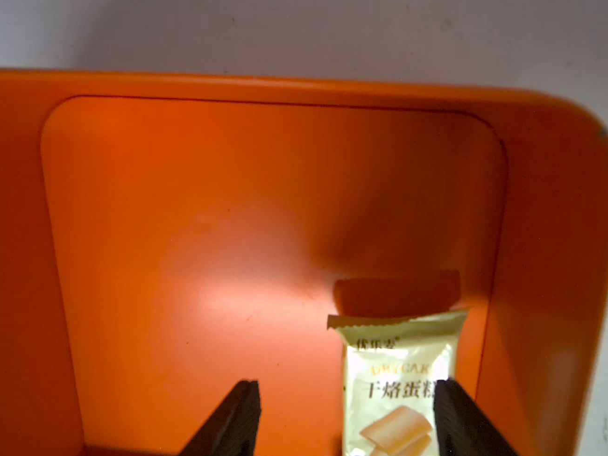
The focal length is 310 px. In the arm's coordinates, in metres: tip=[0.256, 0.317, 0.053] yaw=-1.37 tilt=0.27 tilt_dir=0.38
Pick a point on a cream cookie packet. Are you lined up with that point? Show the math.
Cream cookie packet: at (399, 376)
Spot straight below the gripper: (348, 344)
Offset right in the picture: about 0.020 m
Offset up in the picture: about -0.011 m
Picture right, in the arm's axes = (cos(yaw), sin(yaw)) = (cos(-1.37), sin(-1.37)) = (0.199, -0.980)
Picture up, in the arm's axes = (-sin(yaw), cos(yaw)) = (0.980, 0.199)
Move = offset right * picture right + offset up * picture up = 0.020 * (0.199, -0.980) + (-0.011) * (0.980, 0.199) = (-0.007, -0.022) m
New position = tip + move = (0.256, 0.317) + (-0.007, -0.022) = (0.249, 0.295) m
Distance to move = sqrt((-0.007)^2 + (-0.022)^2) = 0.023 m
Lined up (within 0.02 m)? 0.023 >= 0.02, so no
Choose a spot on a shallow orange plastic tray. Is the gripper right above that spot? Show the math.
Shallow orange plastic tray: at (234, 239)
Spot straight below the gripper: (348, 344)
Offset right in the picture: about -0.047 m
Offset up in the picture: about 0.034 m
Picture right, in the arm's axes = (cos(yaw), sin(yaw)) = (cos(-1.37), sin(-1.37)) = (0.199, -0.980)
Picture up, in the arm's axes = (-sin(yaw), cos(yaw)) = (0.980, 0.199)
Move = offset right * picture right + offset up * picture up = -0.047 * (0.199, -0.980) + 0.034 * (0.980, 0.199) = (0.024, 0.053) m
New position = tip + move = (0.256, 0.317) + (0.024, 0.053) = (0.280, 0.370) m
Distance to move = sqrt(0.024^2 + 0.053^2) = 0.058 m
Lined up (within 0.02 m)? 0.058 >= 0.02, so no
